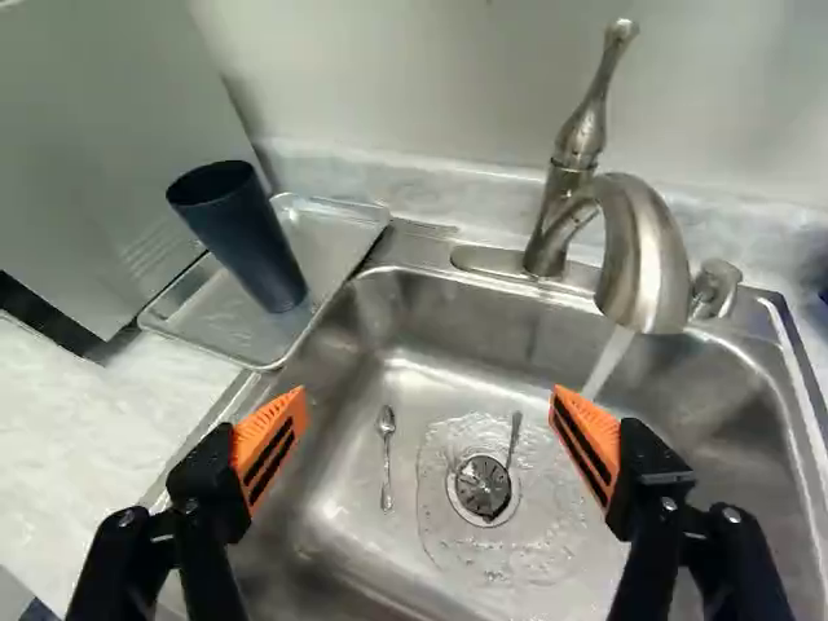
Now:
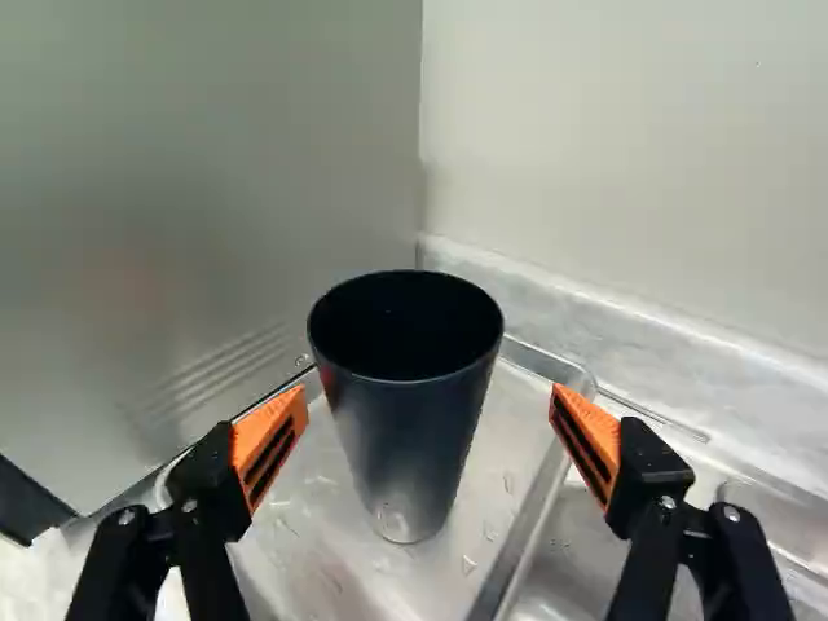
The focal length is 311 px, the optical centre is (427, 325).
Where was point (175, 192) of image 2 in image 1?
[76, 151]
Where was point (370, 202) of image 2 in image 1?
[197, 124]
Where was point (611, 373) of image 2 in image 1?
[400, 206]
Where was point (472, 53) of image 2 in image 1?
out of view
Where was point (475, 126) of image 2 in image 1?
[257, 42]
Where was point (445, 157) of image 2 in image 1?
[249, 69]
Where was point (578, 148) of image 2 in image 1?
[325, 50]
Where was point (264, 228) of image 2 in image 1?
[132, 159]
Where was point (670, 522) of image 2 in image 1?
on the gripper
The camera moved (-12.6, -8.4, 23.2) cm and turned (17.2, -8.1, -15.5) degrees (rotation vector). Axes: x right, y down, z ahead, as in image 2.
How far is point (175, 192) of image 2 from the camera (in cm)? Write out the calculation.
Match in image 1: (76, 151)
Lens distortion: too large to triangulate
Depth by eye ≈ 16.4 cm
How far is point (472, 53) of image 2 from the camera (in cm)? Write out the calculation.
Match in image 1: out of view, so can't triangulate
Depth by eye ≈ 30.2 cm
